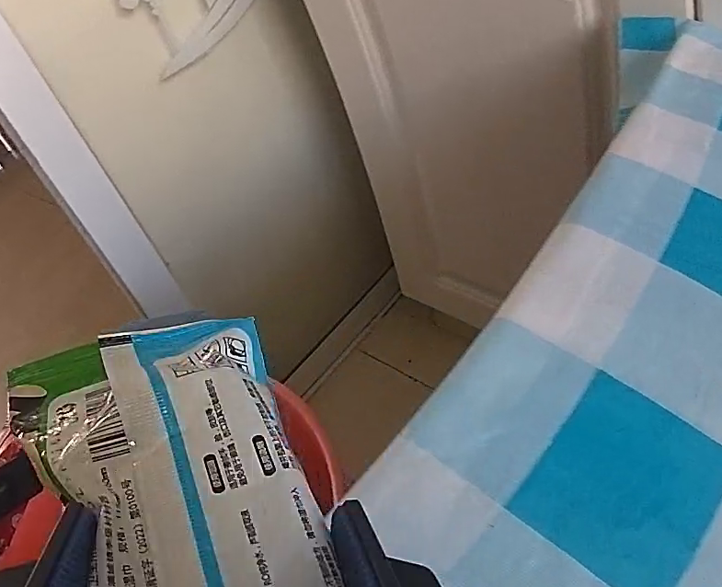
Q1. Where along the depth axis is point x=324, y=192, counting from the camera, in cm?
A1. 81.0 cm

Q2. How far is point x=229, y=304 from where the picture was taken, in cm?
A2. 74.4 cm

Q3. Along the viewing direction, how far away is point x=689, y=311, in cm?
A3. 17.7 cm

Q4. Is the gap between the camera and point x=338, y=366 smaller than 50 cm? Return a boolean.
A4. false

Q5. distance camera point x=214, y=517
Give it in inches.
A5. 4.2 in

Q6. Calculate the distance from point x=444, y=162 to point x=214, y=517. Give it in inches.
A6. 22.4 in

